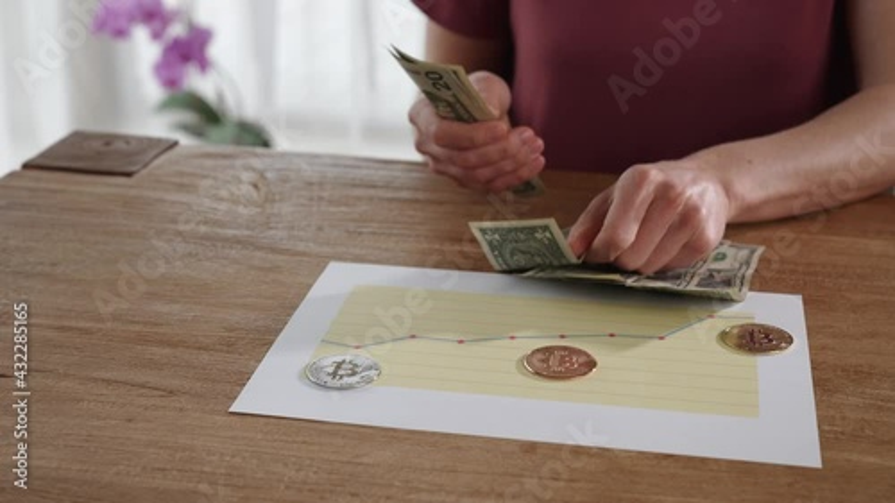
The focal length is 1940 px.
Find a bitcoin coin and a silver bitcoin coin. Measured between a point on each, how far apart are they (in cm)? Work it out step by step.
Bitcoin coin: at (756, 339), depth ≈ 105.2 cm
Silver bitcoin coin: at (342, 371), depth ≈ 101.5 cm
Difference in the image plane ≈ 22.3 cm
Depth difference = 105.2 - 101.5 = 3.7 cm
Total distance = sqrt(difference in the image plane^2 + depth difference^2) = sqrt(22.3^2 + 3.7^2) = 22.6 cm
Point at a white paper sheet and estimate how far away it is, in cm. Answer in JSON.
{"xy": [543, 419], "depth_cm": 96.6}
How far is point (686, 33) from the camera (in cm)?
136.1
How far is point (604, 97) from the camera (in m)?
1.415
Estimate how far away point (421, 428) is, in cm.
96.0
